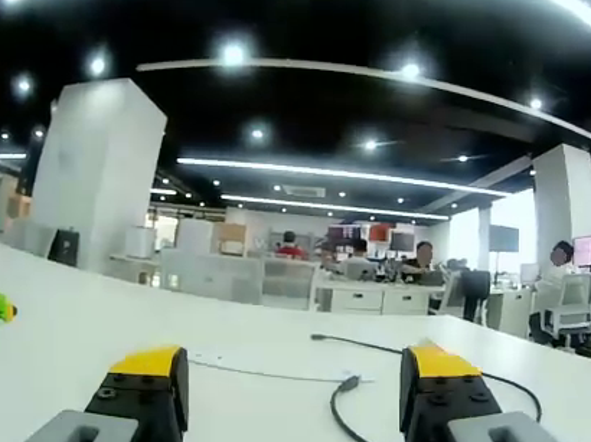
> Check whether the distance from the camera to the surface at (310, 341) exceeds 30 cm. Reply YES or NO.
YES
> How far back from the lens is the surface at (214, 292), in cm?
~124.7 cm
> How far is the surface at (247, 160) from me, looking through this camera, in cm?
~521.5 cm
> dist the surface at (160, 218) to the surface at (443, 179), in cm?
~541.1 cm
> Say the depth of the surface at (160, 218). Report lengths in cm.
~527.0 cm
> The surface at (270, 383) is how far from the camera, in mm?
~378 mm
